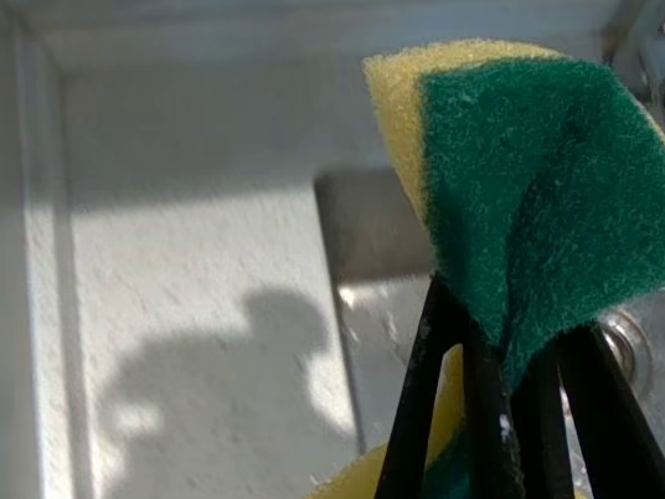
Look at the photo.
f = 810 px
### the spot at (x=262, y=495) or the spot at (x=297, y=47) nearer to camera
The spot at (x=262, y=495).

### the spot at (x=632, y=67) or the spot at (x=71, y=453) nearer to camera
The spot at (x=71, y=453).

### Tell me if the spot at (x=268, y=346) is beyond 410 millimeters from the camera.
Yes.

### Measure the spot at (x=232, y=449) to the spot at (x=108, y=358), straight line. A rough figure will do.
98 millimeters.

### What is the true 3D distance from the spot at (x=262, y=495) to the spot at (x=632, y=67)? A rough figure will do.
390 millimeters.

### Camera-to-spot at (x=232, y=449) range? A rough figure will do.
500 millimeters.

